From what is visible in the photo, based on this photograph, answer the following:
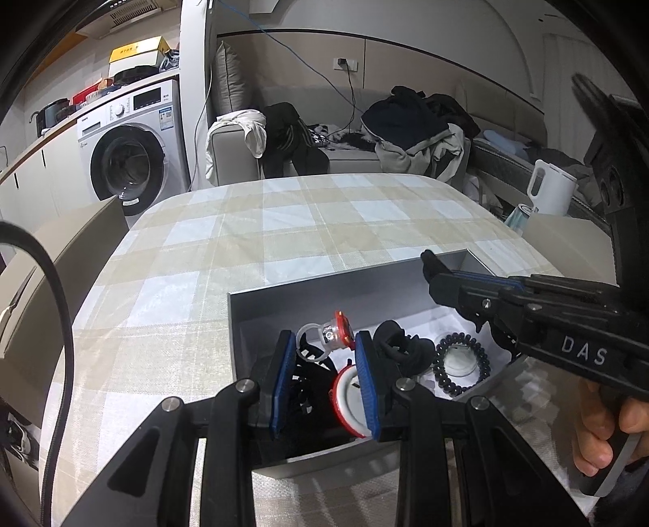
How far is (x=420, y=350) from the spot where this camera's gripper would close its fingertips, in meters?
0.056

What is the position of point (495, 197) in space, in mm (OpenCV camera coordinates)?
(1233, -574, 1430)

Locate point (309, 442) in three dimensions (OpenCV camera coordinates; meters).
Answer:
(-0.007, 0.077, 0.098)

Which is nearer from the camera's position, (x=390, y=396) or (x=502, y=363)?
(x=390, y=396)

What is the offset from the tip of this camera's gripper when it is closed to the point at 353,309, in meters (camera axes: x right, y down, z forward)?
(0.021, -0.012, 0.046)

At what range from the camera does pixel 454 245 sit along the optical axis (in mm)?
304

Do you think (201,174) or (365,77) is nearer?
(201,174)

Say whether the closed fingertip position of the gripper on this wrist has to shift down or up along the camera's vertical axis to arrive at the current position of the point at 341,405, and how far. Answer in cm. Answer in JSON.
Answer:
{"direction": "down", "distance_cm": 1.9}

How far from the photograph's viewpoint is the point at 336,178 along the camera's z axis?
0.493m

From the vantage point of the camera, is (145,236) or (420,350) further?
(145,236)

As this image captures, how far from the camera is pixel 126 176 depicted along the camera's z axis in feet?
2.963

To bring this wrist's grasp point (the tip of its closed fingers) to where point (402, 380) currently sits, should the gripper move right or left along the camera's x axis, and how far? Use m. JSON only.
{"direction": "right", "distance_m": 0.027}

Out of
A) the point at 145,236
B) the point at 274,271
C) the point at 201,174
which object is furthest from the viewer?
the point at 201,174

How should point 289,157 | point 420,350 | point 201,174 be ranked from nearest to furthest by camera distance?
point 420,350 → point 289,157 → point 201,174

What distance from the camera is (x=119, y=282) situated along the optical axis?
232mm

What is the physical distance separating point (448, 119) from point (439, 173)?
1.064ft

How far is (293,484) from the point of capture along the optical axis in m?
0.105

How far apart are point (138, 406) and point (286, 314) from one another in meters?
0.137

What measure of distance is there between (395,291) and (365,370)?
0.103 m

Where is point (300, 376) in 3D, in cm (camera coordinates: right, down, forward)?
(-1.2, 5.0, 11.9)

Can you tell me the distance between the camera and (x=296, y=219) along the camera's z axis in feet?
1.134

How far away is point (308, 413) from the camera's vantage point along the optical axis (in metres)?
0.107

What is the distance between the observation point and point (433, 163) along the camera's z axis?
3.610 feet

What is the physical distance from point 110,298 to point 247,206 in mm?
253

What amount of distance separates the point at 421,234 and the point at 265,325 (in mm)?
255

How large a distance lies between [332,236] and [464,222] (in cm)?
23.1

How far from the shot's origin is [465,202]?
1.433 feet
